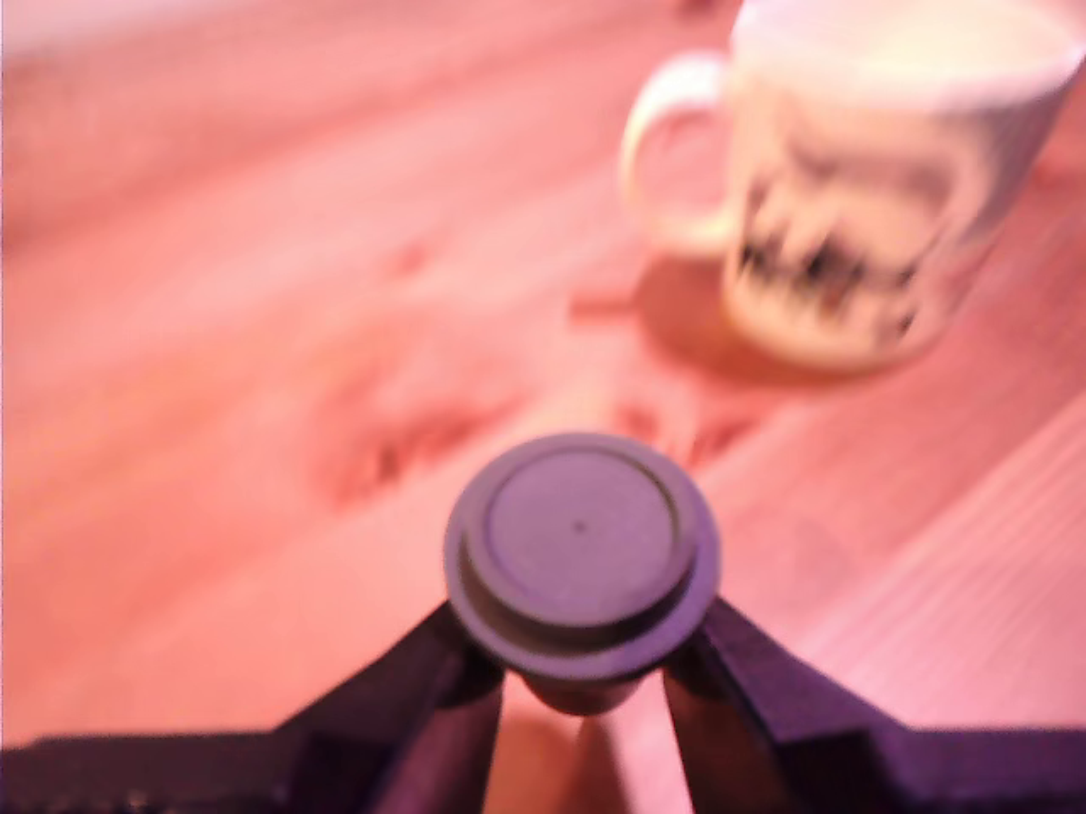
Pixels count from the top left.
[request] As the camera sees it, how much left or right, up or down, and forward or back does the blackish coffee capsule at 582,546 need to travel to get to the cream ceramic mug at 888,122? I need it in inches.
[reply] 2.8 in to the right, 3.2 in up, 3.1 in forward.
[request] Is the blackish coffee capsule narrow enough for a parallel gripper with a 3 in stroke?
[reply] Yes.
